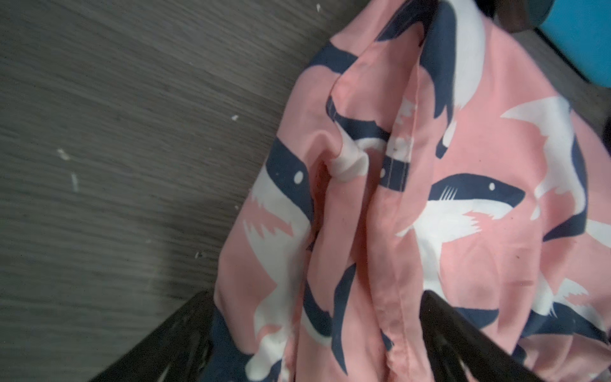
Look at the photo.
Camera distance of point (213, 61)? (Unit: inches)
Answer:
around 4.0 inches
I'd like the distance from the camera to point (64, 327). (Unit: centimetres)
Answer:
around 8.9 centimetres
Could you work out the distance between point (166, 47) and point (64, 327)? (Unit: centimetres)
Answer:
around 11.9 centimetres
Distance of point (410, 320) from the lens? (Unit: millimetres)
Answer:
around 107 millimetres
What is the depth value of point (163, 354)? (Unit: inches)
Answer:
around 2.6 inches
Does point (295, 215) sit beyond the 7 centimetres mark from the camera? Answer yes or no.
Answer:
yes
